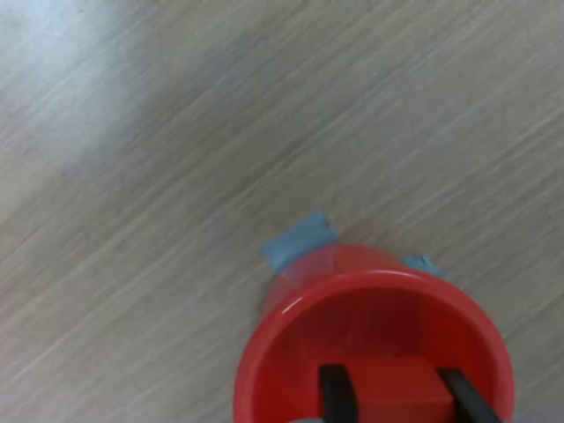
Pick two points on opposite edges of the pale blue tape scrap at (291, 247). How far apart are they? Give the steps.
Real size: about 3.3 cm
Edges: (269, 261), (329, 224)
Size in the image = sqrt((329 - 269)^2 + (261 - 224)^2) = 70 px
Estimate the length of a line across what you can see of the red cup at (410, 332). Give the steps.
Real size: about 8.1 cm
Edges: (253, 334), (497, 331)
Size in the image = sqrt((497 - 253)^2 + (334 - 331)^2) = 244 px
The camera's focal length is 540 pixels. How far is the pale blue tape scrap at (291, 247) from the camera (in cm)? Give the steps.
Distance = focal length * real size / size in the image = 540 * 3.3 / 70 = 25.5 cm
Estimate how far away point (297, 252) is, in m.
0.25
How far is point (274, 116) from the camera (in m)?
0.24
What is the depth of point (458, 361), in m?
0.21
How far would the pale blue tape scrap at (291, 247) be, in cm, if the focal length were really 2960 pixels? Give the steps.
Distance = focal length * real size / size in the image = 2960 * 3.3 / 70 = 139.5 cm
